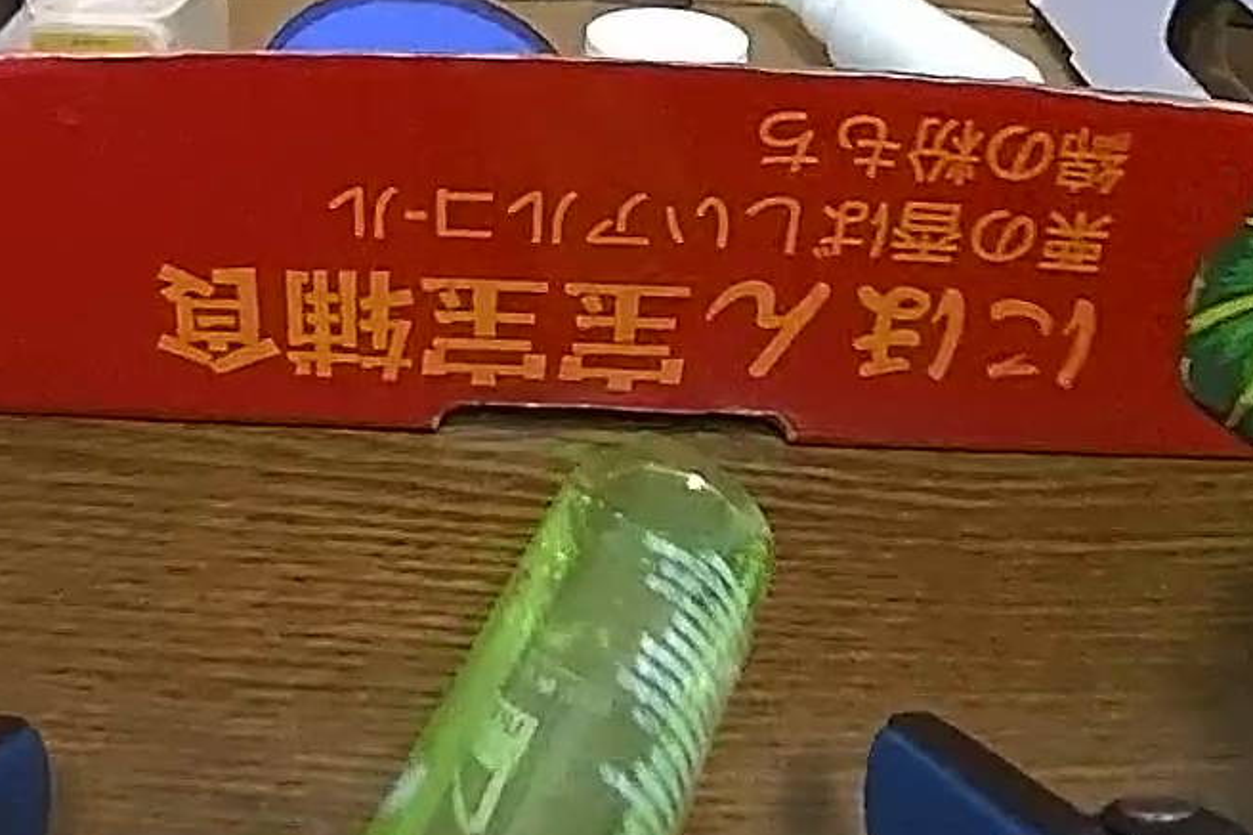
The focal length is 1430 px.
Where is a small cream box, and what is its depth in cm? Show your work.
Position in the image: (128, 6)
Endpoints: (30, 9), (225, 4)
Size in the image = sqrt((225 - 30)^2 + (9 - 4)^2) = 195 px
Physical size: about 4.8 cm
Distance from the camera = focal length * physical size / size in the image = 1430 * 4.8 / 195 = 35.2 cm
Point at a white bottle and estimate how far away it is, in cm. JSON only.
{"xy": [892, 25], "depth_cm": 34.0}
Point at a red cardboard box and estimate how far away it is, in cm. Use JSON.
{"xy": [587, 293], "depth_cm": 22.1}
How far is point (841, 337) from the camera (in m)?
0.223
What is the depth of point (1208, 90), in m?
0.308
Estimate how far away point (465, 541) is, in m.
0.221
